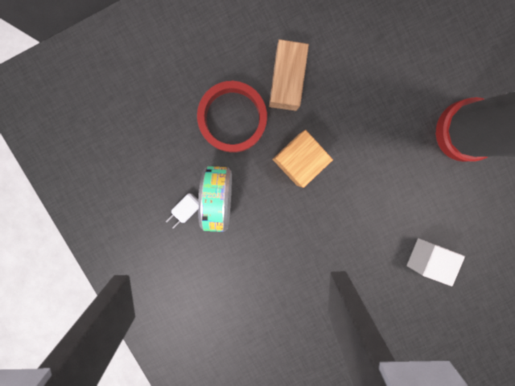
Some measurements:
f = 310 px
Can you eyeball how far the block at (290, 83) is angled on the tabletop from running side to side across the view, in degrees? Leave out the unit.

83

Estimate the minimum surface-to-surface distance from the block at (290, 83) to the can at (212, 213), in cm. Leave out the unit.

10.4

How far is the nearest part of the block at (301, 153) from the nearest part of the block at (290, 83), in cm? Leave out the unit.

3.4

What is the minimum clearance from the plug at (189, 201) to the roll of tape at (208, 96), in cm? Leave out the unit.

7.5

